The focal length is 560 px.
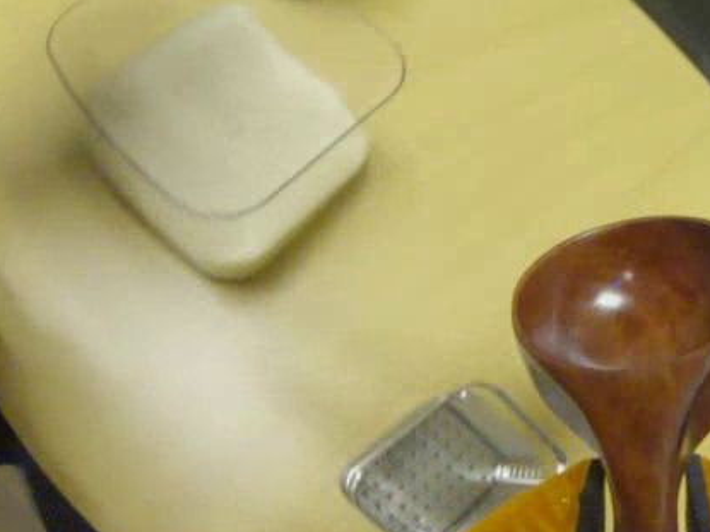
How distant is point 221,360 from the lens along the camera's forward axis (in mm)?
335

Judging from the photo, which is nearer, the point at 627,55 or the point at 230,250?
the point at 230,250

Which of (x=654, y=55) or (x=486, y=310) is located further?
(x=654, y=55)

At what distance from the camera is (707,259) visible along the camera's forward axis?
135mm

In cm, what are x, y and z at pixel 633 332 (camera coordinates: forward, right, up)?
(14.2, 7.9, -2.3)

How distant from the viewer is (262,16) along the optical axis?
1.453 feet

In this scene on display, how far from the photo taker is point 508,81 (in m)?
0.465

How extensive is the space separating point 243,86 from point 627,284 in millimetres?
332

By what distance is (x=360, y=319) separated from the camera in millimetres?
359

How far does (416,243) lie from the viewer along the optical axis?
0.386m

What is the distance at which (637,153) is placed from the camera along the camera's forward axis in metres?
0.457

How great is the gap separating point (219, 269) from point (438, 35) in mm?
318

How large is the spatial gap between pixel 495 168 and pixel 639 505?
363 millimetres

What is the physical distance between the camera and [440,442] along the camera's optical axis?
0.323m

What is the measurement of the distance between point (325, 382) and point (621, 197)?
306 mm

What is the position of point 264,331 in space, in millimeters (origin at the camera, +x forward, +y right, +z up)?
(347, -61, -45)

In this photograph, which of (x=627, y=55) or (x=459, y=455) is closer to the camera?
(x=459, y=455)

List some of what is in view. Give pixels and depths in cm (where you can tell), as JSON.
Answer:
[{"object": "metal holder", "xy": [447, 464]}, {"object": "spoon", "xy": [637, 336], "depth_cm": 14.1}, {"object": "table", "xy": [512, 113], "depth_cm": 44.8}]
